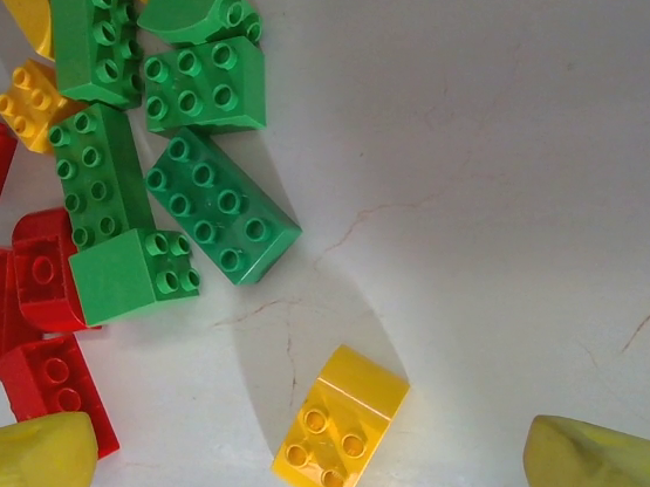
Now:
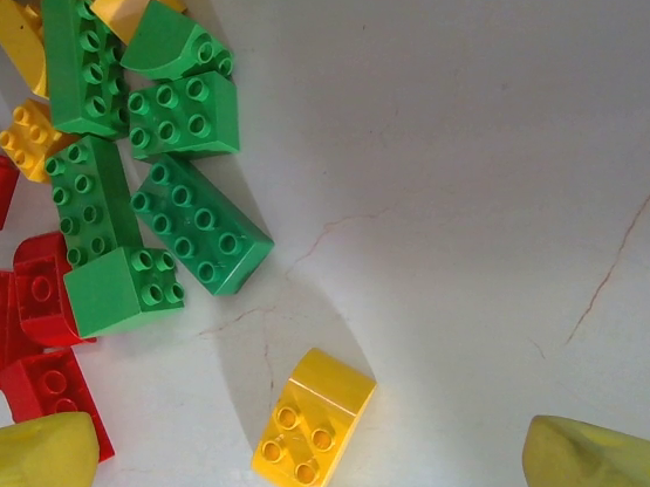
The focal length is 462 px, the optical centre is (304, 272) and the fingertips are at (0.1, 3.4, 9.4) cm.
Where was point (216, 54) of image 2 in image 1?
[244, 17]
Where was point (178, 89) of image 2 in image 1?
[202, 55]
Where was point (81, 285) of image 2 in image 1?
[89, 268]
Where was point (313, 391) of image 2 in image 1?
[344, 392]
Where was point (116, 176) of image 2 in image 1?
[127, 149]
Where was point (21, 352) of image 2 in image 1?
[20, 338]
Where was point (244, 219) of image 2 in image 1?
[269, 202]
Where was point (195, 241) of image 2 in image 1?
[218, 226]
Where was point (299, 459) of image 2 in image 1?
[325, 465]
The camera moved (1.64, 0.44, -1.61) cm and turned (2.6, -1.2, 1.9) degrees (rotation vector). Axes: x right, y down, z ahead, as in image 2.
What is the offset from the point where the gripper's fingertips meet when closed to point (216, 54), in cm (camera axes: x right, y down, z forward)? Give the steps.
In image 1: (244, 17)
Lens distortion: small
With the camera's turn undone = (244, 17) rotated by (-2.6, 1.2, -1.9) degrees = (247, 46)
Disparity in x = 247 − 216 = 31 px
Pixels from centre = 247 − 304 = -57 px
Depth = (focal length × move right − pixels from centre × move ahead) / disparity = (462 × 1.64 − (-57) × (-1.61)) / 31 = (757.68 − 91.77) / 31 = 665.91 / 31 = 21.5 cm
Right of the camera ≈ -4.2 cm
Down from the camera ≈ -10.3 cm
From the fingertips = (right, down, depth) − fingertips = (-4.2, -10.3, 21.5) − (0.1, 3.4, 9.4) = (-4.3, -13.7, 12.1) cm
Between the fingers? no
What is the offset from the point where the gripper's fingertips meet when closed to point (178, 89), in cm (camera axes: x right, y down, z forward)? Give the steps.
In image 1: (202, 55)
Lens distortion: small
With the camera's turn undone = (202, 55) rotated by (-2.6, 1.2, -1.9) degrees = (207, 84)
Disparity in x = 207 − 178 = 29 px
Pixels from centre = 207 − 304 = -97 px
Depth = (focal length × move right − pixels from centre × move ahead) / disparity = (462 × 1.64 − (-97) × (-1.61)) / 29 = (757.68 − 156.17) / 29 = 601.51 / 29 = 20.7 cm
Right of the camera = (x − centre x) × depth / focal length = (178 − 304) × 20.7 / 462 = -5.6 cm
Down from the camera = (y − centre y) × depth / focal length = (89 − 272) × 20.7 / 462 = -8.2 cm
From the fingertips = (right, down, depth) − fingertips = (-5.6, -8.2, 20.7) − (0.1, 3.4, 9.4) = (-5.7, -11.6, 11.3) cm
Between the fingers? no
